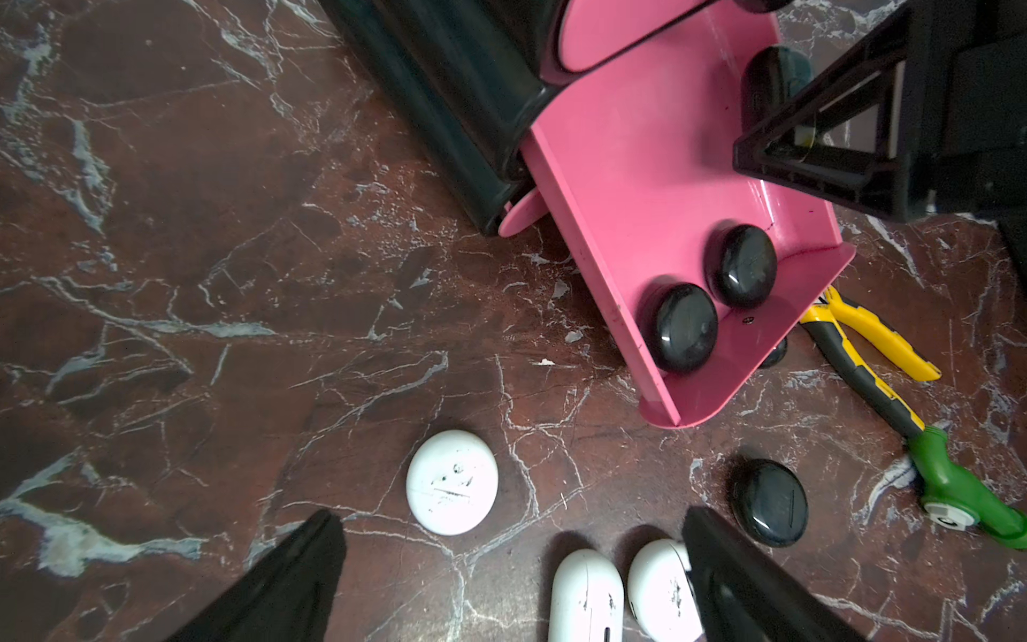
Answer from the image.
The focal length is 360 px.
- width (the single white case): 4.9 cm
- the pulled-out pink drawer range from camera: 20.7 cm
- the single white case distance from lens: 18.9 cm
